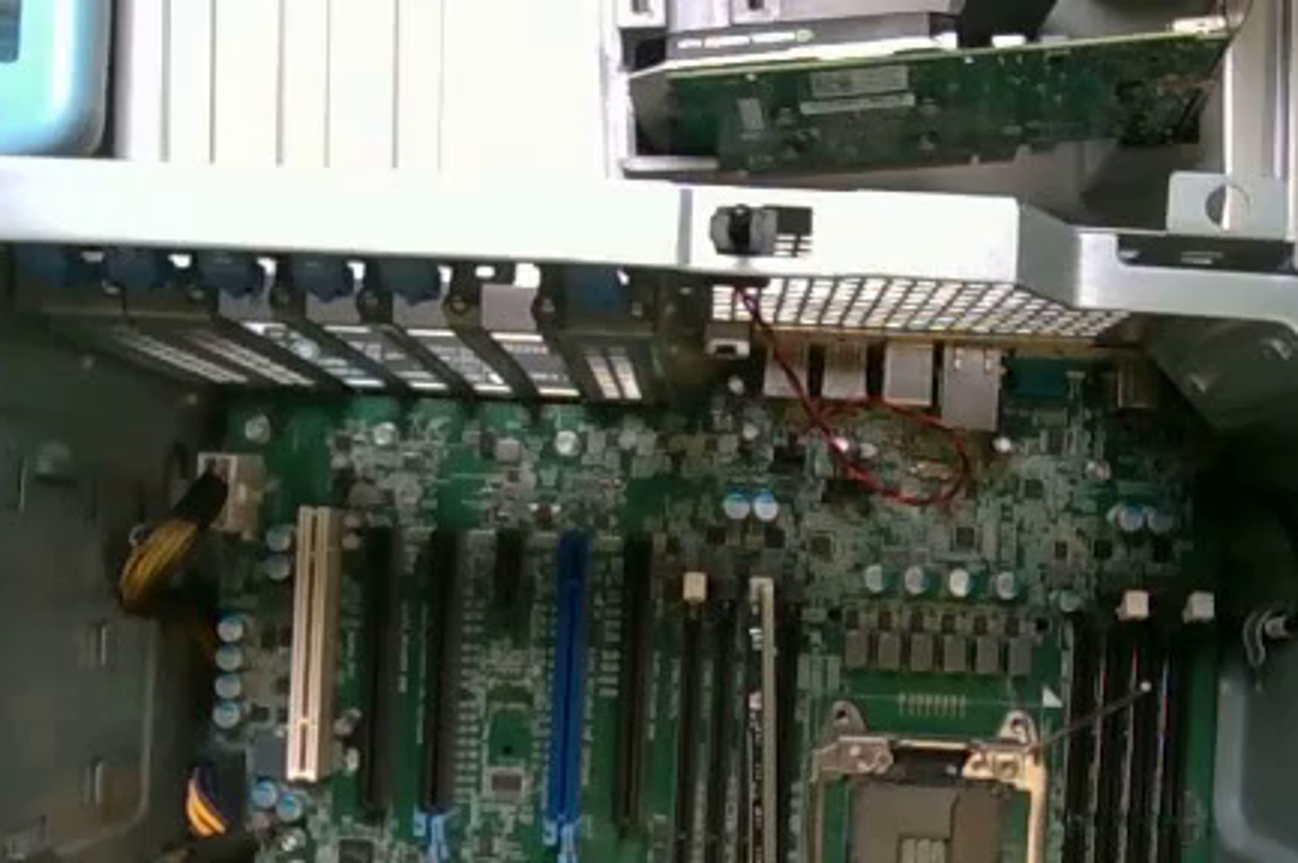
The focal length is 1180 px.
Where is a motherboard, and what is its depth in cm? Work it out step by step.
Pixel: (628, 711)
Edges: (246, 811), (1210, 765)
Apparent size = √((1210 - 246)² + (811 - 765)²) = 965 px
True size ≈ 30.9 cm
Depth = focal length × true size / apparent size = 1180 × 30.9 / 965 = 37.8 cm
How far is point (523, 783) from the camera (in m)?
0.38
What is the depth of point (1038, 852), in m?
0.38
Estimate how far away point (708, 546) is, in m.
0.38
